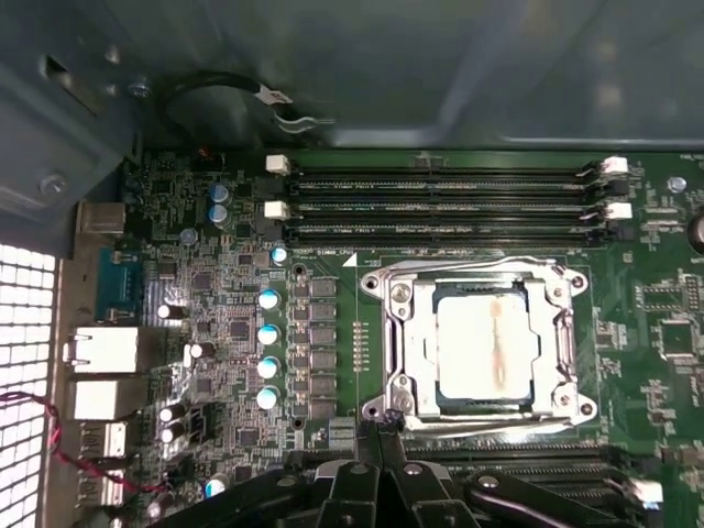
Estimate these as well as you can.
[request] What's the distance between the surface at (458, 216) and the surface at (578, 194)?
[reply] 0.057 meters
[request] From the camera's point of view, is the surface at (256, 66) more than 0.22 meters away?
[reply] no
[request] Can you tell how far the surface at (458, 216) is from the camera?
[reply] 0.201 meters
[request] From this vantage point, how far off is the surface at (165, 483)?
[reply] 0.168 meters
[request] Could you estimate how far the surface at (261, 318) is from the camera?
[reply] 0.194 meters
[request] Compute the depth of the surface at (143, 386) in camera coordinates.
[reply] 0.183 meters
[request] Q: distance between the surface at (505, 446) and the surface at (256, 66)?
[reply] 0.180 meters
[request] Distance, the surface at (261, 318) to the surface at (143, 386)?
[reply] 0.056 meters
